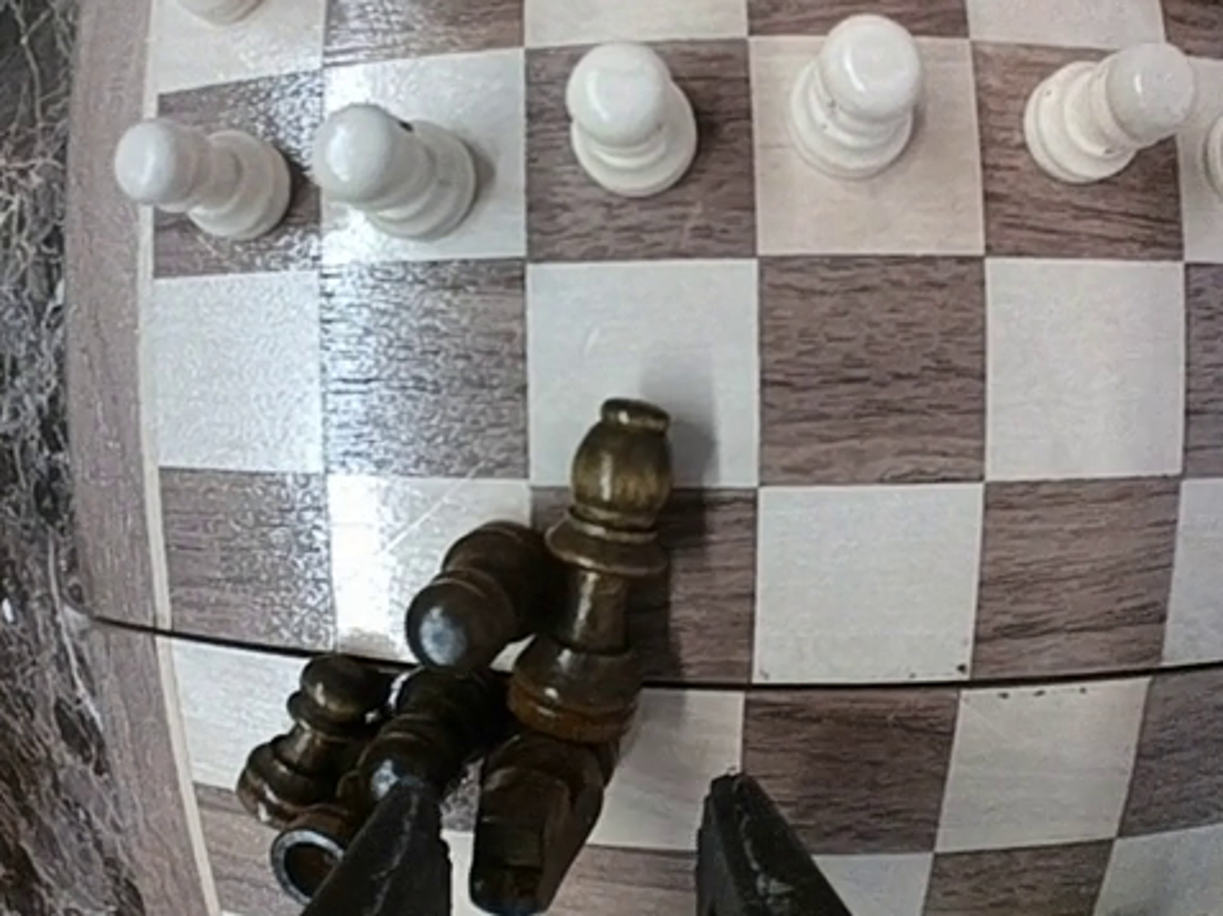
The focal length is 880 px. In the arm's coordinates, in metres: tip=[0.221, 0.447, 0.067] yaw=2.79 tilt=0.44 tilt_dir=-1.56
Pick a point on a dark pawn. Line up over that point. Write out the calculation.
Dark pawn: pixel (487, 600)
Where the gripper would land: (572, 818)
Gap right in the image ≈ -0.010 m
Gap up in the image ≈ 0.026 m
Image right, in the arm's axes = (cos(yaw), sin(yaw)) = (cos(2.79), sin(2.79)) = (-0.939, 0.344)
Image up, in the arm's axes = (-sin(yaw), cos(yaw)) = (-0.344, -0.939)
Move = gap right * image right + gap up * image up = -0.010 * (-0.939, 0.344) + 0.026 * (-0.344, -0.939) = (0.000, -0.028) m
New position = tip + move = (0.221, 0.447) + (0.000, -0.028) = (0.221, 0.419) m
Distance to move = sqrt(0.000^2 + (-0.028)^2) = 0.028 m
Lined up to begin with (within 0.02 m)? 0.028 >= 0.02, so no
